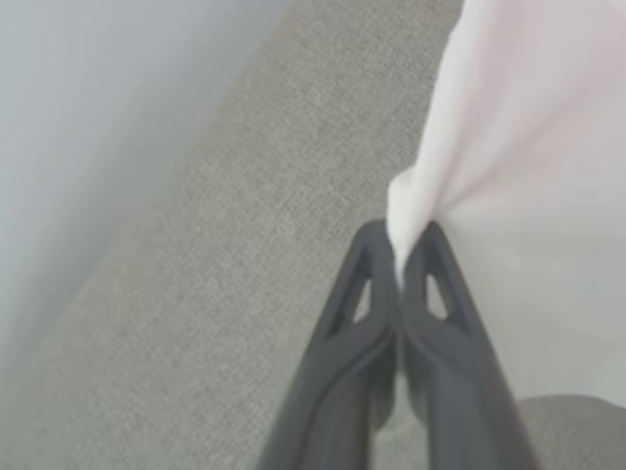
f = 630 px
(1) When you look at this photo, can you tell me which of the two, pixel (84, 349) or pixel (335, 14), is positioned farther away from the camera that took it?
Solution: pixel (84, 349)
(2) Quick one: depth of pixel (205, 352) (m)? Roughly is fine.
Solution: around 0.33m
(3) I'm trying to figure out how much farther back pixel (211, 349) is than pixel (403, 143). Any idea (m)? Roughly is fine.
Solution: around 0.05m
